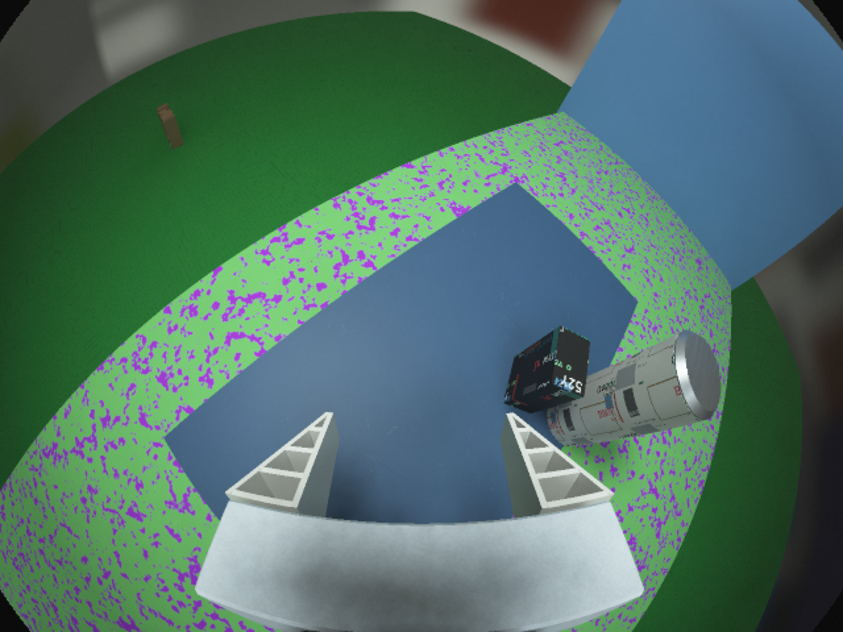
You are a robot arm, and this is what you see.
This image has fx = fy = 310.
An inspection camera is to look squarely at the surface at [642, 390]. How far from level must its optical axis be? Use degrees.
0

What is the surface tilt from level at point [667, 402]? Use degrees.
90

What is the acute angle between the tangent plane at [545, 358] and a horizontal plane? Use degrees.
90

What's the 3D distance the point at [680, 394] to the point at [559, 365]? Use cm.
7.7

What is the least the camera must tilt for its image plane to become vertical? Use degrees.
62

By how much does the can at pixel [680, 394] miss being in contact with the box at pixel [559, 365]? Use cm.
1.2

